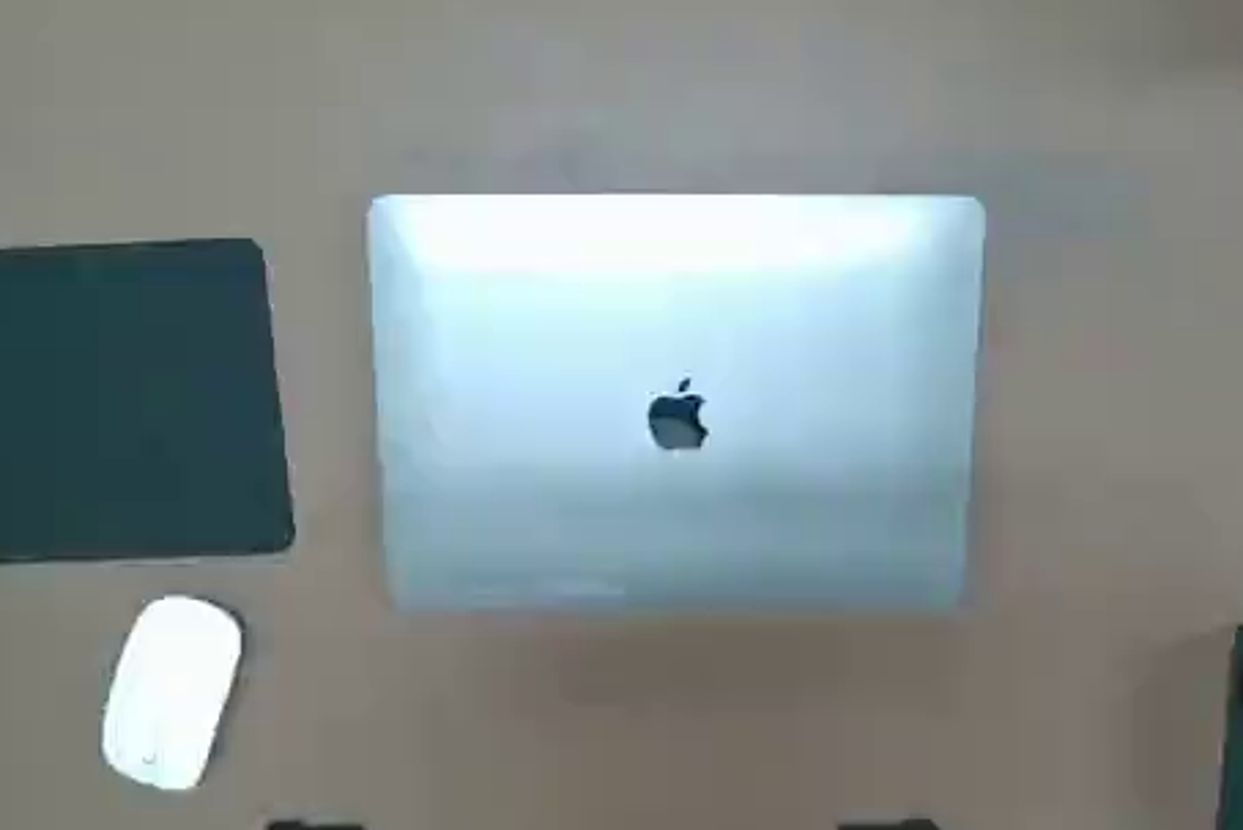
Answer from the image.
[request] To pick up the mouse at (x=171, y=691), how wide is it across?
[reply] about 6.3 centimetres
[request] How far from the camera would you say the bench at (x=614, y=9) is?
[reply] about 51.2 centimetres
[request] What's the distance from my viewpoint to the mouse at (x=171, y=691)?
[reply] about 56.8 centimetres
